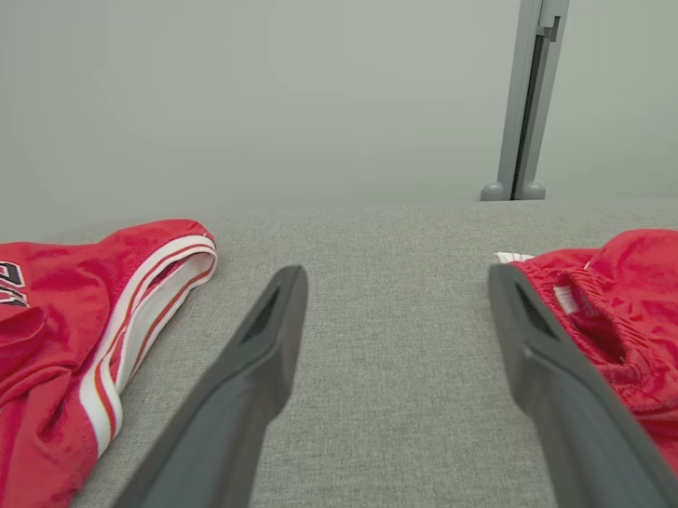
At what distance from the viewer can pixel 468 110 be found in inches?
27.64

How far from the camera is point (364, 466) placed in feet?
0.69

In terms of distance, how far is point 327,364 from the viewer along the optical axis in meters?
0.27

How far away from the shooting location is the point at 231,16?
65.3cm

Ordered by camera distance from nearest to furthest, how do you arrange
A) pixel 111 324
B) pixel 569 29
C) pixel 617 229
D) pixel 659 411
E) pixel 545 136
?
pixel 659 411
pixel 111 324
pixel 617 229
pixel 569 29
pixel 545 136

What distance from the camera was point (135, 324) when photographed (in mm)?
280

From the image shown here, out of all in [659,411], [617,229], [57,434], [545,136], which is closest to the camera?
[659,411]

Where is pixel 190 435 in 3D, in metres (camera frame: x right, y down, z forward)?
(-0.020, 0.025, 0.066)

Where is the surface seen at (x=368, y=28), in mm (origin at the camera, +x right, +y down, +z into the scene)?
(42, -324, 647)

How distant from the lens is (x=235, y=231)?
424 mm

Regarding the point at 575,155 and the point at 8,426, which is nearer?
the point at 8,426

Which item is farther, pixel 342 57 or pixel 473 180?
pixel 473 180

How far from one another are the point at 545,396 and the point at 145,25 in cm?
75.0

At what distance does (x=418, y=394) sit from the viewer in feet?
0.79

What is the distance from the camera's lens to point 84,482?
0.23 metres

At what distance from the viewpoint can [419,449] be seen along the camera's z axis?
0.702ft

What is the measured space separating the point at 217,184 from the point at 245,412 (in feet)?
2.51

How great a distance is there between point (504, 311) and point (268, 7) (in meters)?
0.67

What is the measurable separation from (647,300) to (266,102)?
0.62 metres

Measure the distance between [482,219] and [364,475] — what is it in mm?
272

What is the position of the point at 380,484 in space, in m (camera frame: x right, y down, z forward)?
(0.019, 0.103, 0.204)

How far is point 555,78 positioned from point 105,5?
2.145ft

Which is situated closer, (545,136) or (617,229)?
(617,229)
